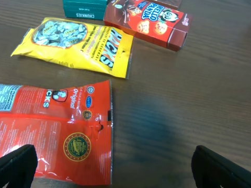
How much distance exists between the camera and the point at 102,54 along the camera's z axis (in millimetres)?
243

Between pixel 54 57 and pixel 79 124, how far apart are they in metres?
0.118

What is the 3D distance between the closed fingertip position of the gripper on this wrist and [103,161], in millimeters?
75

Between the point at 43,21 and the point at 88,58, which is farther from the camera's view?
the point at 43,21

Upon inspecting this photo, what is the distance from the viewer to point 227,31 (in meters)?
0.355

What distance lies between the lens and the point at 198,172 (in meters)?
0.092

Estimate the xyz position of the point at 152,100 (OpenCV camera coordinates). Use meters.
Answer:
(0.037, 0.010, 0.236)

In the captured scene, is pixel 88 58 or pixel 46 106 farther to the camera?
pixel 88 58

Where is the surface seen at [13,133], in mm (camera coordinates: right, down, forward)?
(-105, 38, 151)

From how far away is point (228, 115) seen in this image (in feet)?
0.790

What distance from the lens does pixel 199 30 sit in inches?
13.64

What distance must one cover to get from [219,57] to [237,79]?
5.1 centimetres

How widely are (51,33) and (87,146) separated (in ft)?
0.617

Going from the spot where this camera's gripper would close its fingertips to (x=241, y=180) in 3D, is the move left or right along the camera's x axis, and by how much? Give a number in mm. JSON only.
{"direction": "right", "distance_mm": 49}

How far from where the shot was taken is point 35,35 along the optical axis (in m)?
0.247

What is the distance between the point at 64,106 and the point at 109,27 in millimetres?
173

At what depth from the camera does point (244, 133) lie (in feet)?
0.747

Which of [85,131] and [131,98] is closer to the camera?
[85,131]

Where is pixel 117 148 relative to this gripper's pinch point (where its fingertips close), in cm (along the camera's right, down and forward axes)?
(-0.2, 2.8, 9.9)

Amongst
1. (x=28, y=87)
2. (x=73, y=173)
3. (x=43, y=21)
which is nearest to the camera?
(x=73, y=173)

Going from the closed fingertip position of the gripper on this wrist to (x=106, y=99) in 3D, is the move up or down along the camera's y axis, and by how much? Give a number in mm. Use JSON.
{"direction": "up", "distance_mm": 28}

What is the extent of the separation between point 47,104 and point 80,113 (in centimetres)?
3.7

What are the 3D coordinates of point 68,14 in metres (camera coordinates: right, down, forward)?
(-0.107, -0.149, 0.308)

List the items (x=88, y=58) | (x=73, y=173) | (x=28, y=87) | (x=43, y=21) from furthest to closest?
(x=43, y=21), (x=88, y=58), (x=28, y=87), (x=73, y=173)

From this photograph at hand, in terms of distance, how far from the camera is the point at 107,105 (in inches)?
7.32

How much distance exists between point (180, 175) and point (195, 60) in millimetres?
189

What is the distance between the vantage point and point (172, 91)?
0.251m
